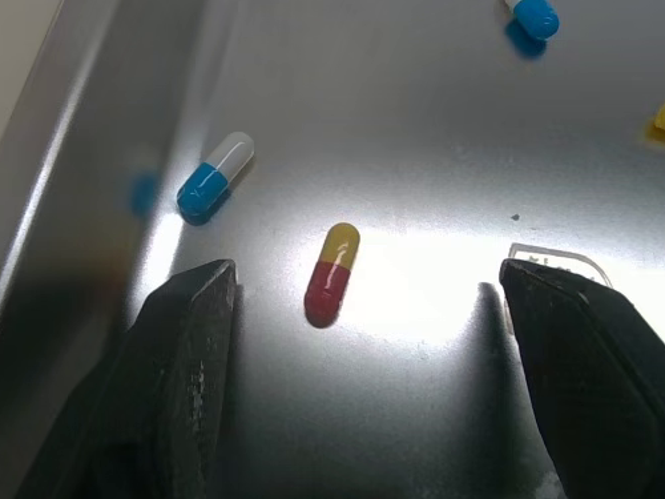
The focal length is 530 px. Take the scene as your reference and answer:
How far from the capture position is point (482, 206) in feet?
0.380

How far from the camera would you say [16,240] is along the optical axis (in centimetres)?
8.1

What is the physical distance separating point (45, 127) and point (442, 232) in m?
0.080

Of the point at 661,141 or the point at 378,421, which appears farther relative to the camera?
the point at 661,141

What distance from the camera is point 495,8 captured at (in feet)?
0.443

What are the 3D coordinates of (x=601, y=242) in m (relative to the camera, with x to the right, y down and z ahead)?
(0.058, -0.001, 0.113)

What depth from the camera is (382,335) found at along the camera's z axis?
10.6 cm

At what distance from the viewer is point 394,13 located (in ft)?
0.441

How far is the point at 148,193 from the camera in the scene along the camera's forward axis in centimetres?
11.1

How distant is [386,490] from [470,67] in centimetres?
9.8

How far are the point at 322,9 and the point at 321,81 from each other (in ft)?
0.076

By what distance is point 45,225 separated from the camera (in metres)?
0.085

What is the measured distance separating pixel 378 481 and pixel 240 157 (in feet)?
0.240

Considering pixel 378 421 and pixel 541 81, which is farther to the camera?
pixel 541 81

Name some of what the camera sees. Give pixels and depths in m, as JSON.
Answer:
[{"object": "blue-white capsule", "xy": [214, 174], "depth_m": 0.114}, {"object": "red-yellow capsule", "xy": [331, 272], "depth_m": 0.109}]

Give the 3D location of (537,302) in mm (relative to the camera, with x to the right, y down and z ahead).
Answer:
(37, 9, 94)

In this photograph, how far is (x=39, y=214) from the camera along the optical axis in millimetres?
84
